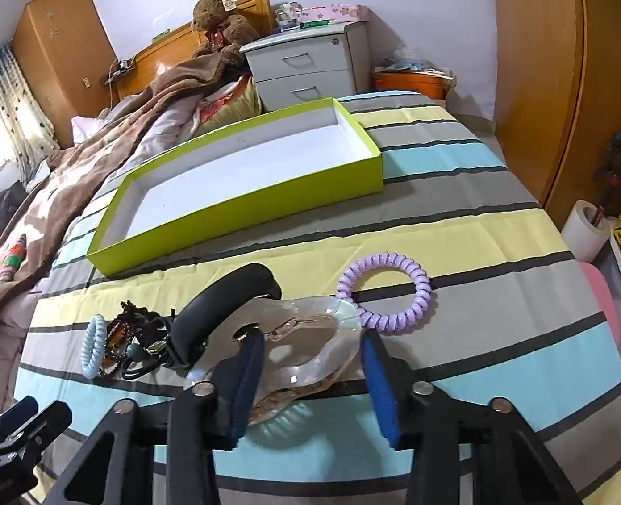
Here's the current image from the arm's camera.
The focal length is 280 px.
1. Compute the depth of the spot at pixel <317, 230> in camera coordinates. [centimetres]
Maybe 19.5 cm.
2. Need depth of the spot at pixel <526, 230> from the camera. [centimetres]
Close to 15.4 cm.
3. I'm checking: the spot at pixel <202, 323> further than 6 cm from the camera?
yes
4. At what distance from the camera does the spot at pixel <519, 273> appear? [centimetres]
The camera is 13.7 cm from the spot at pixel <519, 273>.
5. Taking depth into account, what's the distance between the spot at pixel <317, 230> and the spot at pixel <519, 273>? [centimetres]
I'd say 14.3 cm.
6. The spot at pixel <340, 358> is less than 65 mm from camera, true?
no
